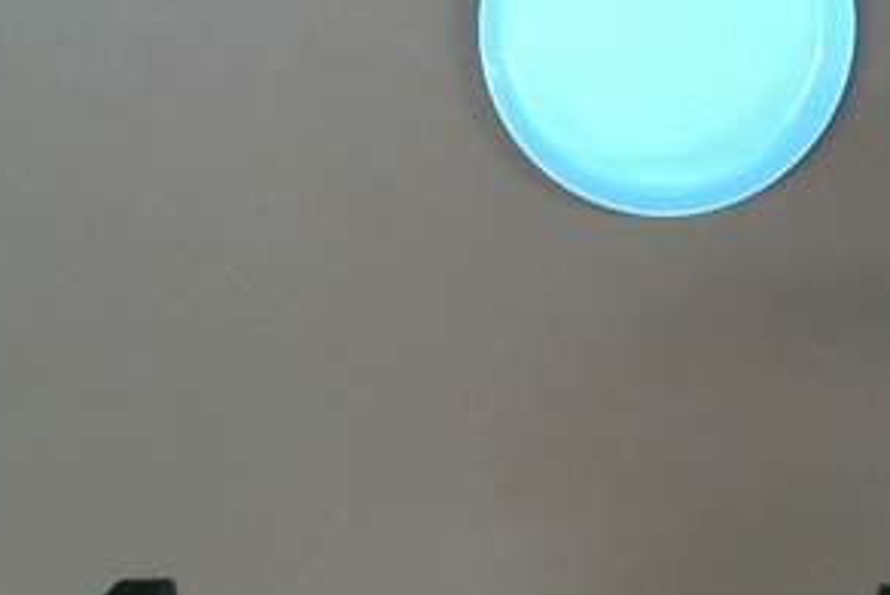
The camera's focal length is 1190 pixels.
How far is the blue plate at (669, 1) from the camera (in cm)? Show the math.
Actual span ≈ 18.6 cm
Opposite edges: (480, 27), (854, 27)
Span in the image = 854 - 480 = 374 px
Distance = focal length * actual span / span in the image = 1190 * 18.6 / 374 = 59.2 cm
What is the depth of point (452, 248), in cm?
62.0
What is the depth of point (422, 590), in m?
0.652
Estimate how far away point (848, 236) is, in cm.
62.0
